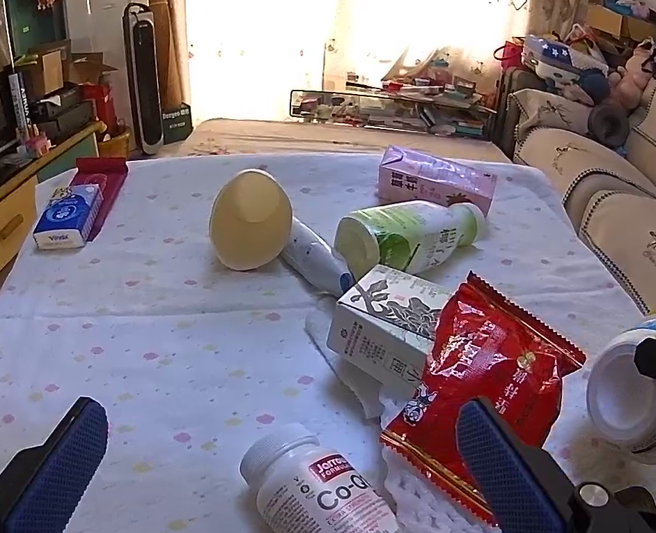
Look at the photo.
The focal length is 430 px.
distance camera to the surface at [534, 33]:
236 cm
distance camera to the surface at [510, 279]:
37 cm
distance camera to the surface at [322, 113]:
253 cm
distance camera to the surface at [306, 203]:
45 cm
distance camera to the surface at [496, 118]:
244 cm
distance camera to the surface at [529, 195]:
51 cm
